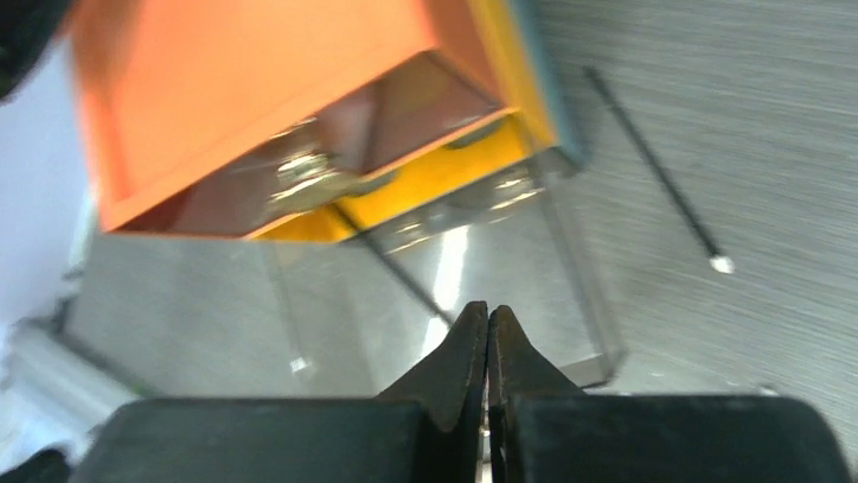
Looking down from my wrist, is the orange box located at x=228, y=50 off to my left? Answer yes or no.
yes
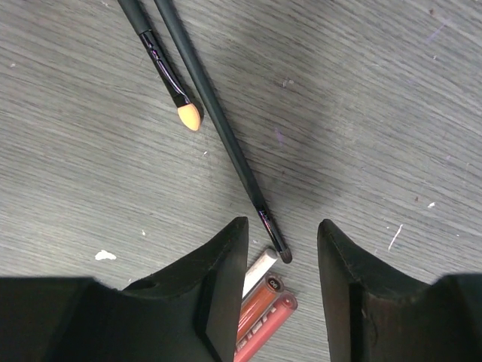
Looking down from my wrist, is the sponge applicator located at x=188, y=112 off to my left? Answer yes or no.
yes
